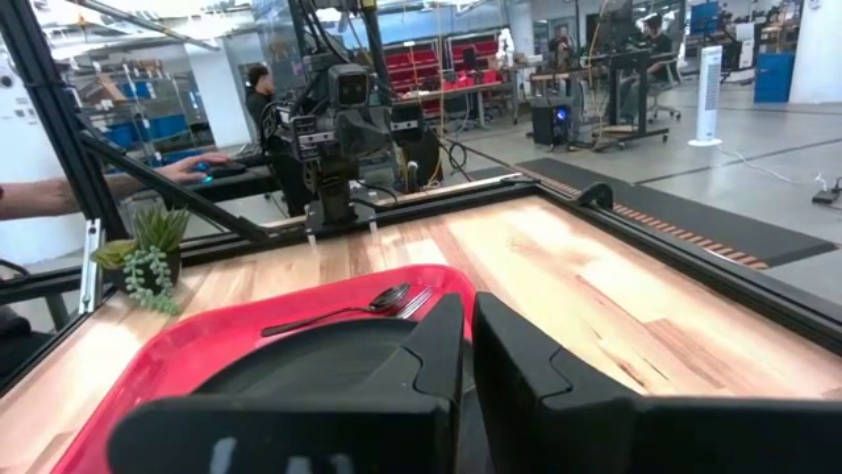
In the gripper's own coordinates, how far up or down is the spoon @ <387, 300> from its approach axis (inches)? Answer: down by 6.8
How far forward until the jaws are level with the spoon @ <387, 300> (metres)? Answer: 0.325
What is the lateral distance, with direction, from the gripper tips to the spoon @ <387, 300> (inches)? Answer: left by 2.1
